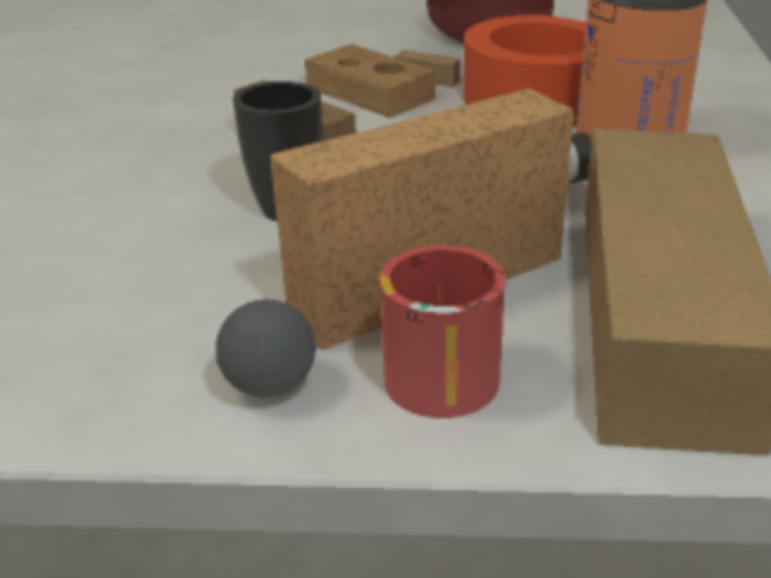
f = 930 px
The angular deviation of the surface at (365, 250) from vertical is 0 degrees.
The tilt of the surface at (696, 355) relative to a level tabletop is 89 degrees.
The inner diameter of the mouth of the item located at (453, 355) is 4 cm.
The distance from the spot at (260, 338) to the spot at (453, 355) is 8 cm.
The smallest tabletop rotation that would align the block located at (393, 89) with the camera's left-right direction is 44 degrees.
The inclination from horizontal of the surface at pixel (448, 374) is 90 degrees.
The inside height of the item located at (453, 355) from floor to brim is 5 cm.
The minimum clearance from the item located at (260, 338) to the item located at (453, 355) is 3 cm.
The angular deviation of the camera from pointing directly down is 57 degrees.
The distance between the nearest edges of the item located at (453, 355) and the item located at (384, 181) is 2 cm.
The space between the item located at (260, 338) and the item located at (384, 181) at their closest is 1 cm.
